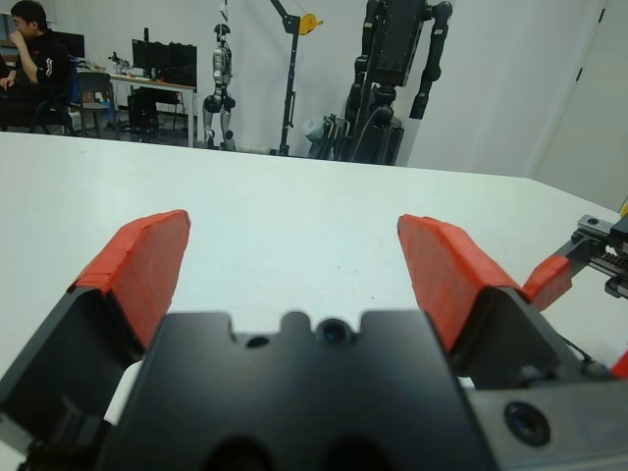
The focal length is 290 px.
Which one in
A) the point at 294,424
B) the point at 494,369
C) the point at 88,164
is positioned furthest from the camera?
the point at 88,164

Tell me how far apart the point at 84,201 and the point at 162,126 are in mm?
3510

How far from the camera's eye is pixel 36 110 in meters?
2.047

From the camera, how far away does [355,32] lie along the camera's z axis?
2.644 m

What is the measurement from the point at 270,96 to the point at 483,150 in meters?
2.032

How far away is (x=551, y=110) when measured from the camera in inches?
96.51

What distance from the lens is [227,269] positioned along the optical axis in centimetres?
24.8

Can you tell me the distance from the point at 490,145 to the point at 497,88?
456 millimetres

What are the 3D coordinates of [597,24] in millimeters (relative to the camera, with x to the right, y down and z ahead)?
(2356, -1755, 2136)

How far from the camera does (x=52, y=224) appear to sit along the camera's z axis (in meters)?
0.275

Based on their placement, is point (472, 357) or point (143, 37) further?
point (143, 37)

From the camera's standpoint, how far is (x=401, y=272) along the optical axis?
28.7 centimetres

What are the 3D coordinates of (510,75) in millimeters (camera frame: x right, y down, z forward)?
(1742, -1405, 2363)

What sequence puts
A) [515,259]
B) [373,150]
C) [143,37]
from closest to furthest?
[515,259] < [373,150] < [143,37]

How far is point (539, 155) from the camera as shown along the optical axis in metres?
2.615

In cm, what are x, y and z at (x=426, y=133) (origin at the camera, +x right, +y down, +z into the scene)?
(114.4, -100.4, 260.0)

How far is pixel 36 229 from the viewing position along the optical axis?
263 millimetres

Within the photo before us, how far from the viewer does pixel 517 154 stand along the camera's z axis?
103.30 inches

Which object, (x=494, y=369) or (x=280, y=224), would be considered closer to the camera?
(x=494, y=369)

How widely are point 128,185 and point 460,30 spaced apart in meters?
2.877

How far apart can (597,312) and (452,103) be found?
275.9 centimetres

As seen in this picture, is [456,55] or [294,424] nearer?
[294,424]

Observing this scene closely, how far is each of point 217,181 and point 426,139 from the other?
265.0cm
